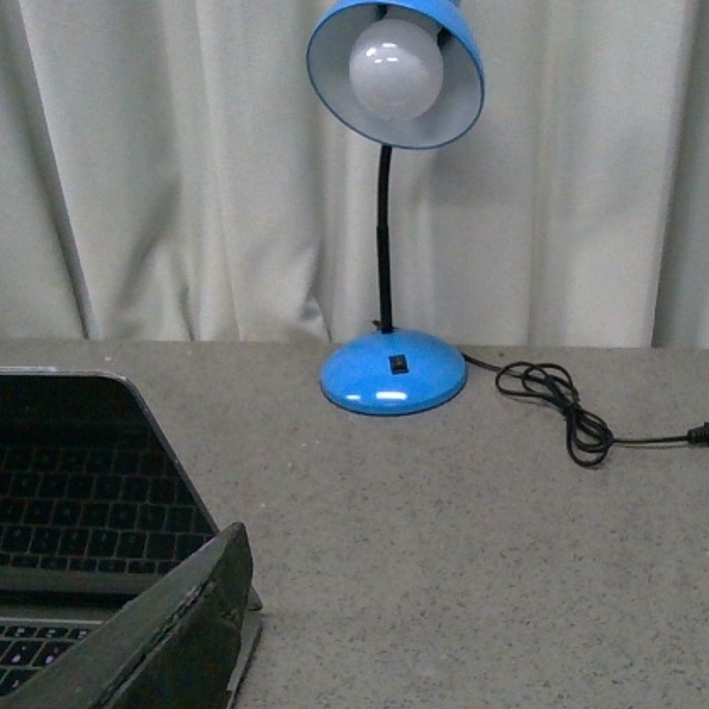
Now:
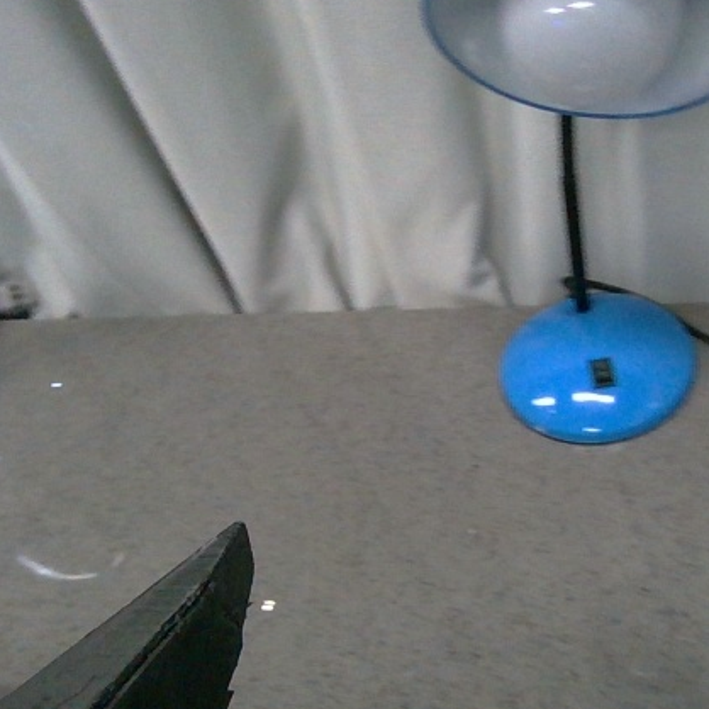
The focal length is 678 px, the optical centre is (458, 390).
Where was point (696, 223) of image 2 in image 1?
[469, 279]
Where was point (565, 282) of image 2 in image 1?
[375, 323]
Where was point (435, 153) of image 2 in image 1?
[287, 204]
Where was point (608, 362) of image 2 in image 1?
[403, 357]
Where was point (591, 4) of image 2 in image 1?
[397, 59]
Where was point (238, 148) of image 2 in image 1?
[127, 186]
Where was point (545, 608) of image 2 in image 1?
[345, 503]
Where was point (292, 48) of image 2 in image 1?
[187, 122]
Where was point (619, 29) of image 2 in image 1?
[412, 74]
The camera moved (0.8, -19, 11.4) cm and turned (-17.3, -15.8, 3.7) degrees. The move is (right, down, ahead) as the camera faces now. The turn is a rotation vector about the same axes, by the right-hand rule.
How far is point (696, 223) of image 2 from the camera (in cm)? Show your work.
Same point in image 1: (469, 279)
Lens distortion: small
Without the rotation = (469, 279) rotated by (17.3, 15.8, -3.7) degrees = (659, 31)
Disparity in y = 31 − 223 = -192 px
Pixels from centre = 31 − 390 = -359 px
Depth = (focal length × move down − pixels from centre × move ahead) ÷ disparity = (678 × (-19) − (-359) × 11.4) ÷ (-192) = (-12882 − (-4092.6)) ÷ (-192) = -8789.4 ÷ (-192) = 45.8 cm
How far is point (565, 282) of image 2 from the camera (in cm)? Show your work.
Same point in image 1: (375, 323)
Lens distortion: small
Without the rotation = (375, 323) rotated by (17.3, 15.8, -3.7) degrees = (554, 101)
Disparity in y = 101 − 282 = -181 px
Pixels from centre = 101 − 390 = -289 px
Depth = (focal length × move down − pixels from centre × move ahead) ÷ disparity = (678 × (-19) − (-289) × 11.4) ÷ (-181) = (-12882 − (-3294.6)) ÷ (-181) = -9587.4 ÷ (-181) = 53.0 cm
